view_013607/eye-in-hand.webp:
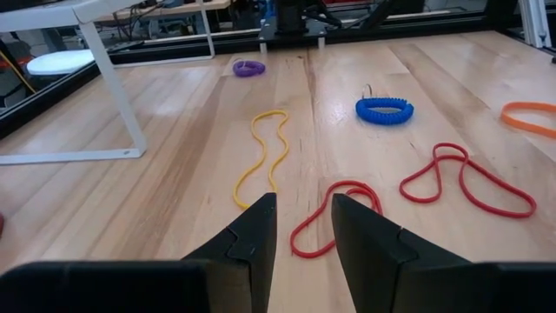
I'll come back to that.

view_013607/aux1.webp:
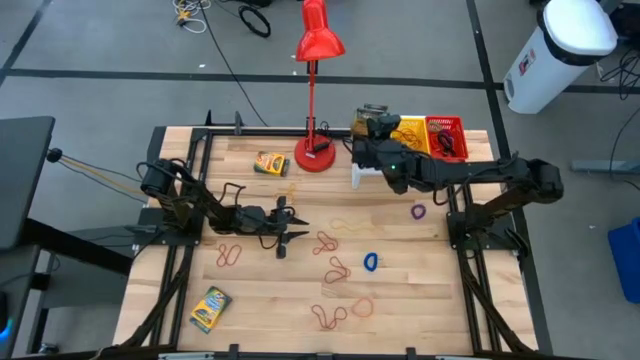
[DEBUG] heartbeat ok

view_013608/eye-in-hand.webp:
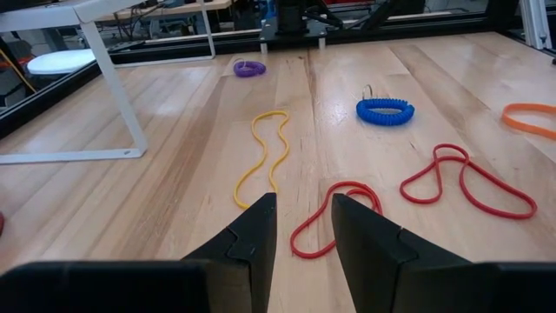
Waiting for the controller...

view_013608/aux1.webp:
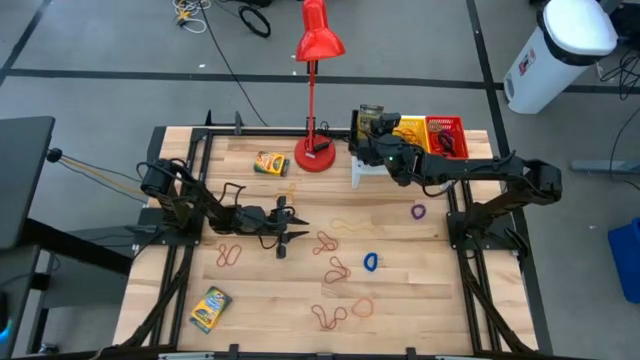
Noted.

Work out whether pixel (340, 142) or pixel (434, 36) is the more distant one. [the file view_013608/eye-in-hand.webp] Pixel (434, 36)
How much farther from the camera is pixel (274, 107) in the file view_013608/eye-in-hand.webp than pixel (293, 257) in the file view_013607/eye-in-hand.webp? 16.7 centimetres
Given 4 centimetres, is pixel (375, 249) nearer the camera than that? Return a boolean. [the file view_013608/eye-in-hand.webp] False
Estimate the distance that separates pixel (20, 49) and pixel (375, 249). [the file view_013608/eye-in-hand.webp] 306.0 centimetres
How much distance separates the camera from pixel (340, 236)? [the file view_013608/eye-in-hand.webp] 9.4 centimetres
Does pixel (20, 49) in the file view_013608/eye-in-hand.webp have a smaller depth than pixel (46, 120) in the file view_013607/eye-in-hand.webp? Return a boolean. False
